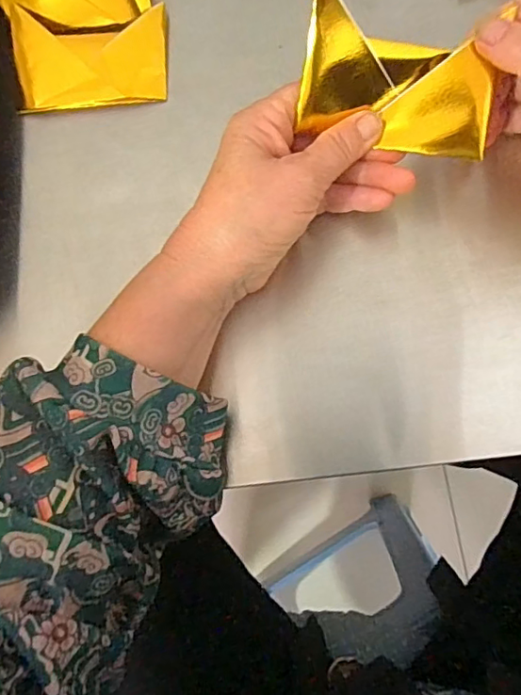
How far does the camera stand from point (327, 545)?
100.2cm

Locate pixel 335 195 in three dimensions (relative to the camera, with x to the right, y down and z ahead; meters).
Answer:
(0.042, -0.086, 0.296)

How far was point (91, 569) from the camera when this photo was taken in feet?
0.817

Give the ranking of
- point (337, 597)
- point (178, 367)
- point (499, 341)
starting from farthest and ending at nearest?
point (337, 597) > point (499, 341) > point (178, 367)

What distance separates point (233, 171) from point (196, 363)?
9.8 centimetres

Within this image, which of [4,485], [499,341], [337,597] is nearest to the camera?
[4,485]

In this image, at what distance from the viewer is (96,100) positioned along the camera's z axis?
33.2 cm

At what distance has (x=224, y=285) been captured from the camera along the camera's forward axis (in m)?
0.257

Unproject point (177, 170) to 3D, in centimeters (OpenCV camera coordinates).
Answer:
(-5.3, -11.3, 33.0)

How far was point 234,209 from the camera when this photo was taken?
0.243m

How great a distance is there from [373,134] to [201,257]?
0.113 m

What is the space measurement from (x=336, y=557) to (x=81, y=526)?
81.5 cm

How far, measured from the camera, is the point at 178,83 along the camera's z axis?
1.113ft

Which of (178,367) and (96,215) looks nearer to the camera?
(178,367)

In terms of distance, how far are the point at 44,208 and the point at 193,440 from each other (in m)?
0.186

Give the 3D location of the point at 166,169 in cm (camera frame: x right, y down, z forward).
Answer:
(-6.0, -11.4, 33.1)

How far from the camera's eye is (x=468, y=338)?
29.4 cm

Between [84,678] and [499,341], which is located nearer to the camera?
[84,678]

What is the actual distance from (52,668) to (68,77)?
0.321m

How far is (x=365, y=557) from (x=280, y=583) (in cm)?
15.4

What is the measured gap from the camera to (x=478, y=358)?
292 millimetres

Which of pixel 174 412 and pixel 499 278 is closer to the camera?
pixel 174 412

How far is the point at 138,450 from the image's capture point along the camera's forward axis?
24.8 centimetres
